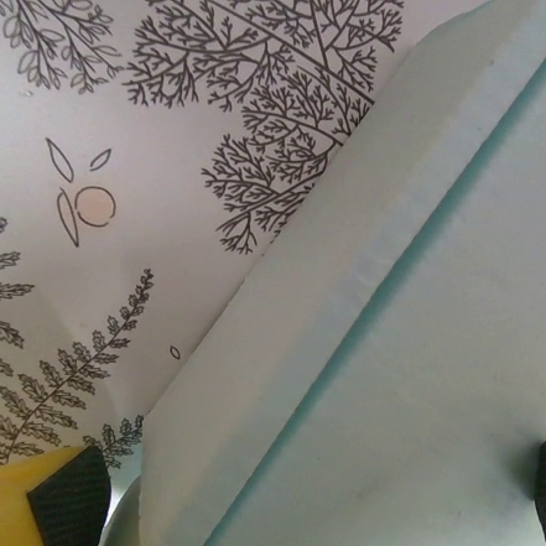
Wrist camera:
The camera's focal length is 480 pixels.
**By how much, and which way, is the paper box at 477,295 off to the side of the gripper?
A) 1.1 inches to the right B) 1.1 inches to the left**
A

